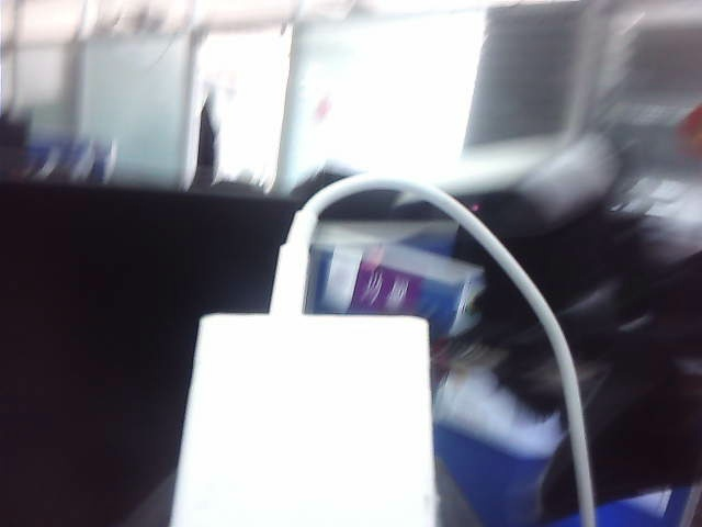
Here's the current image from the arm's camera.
I'd like to know how much farther point column 316, row 18 is than point column 309, row 223 from where the camera is.
(1) 0.48 m (2) 2.16 m (3) 0.22 m (4) 1.02 m
Answer:
2
Compute the depth of point column 405, row 482 in camera coordinates.
(1) 0.17 m (2) 0.09 m
Answer:
2
Distance from camera: which is greater, point column 398, row 51 or point column 203, row 261?
(1) point column 203, row 261 (2) point column 398, row 51
Answer:
2
distance from camera to point column 188, row 122?
(1) 5.78 m (2) 2.72 m (3) 1.28 m
Answer:
2
Tell me how far it is between point column 309, row 223 and point column 398, row 51.
(1) 2.16 m (2) 1.10 m (3) 0.56 m (4) 4.25 m
Answer:
1
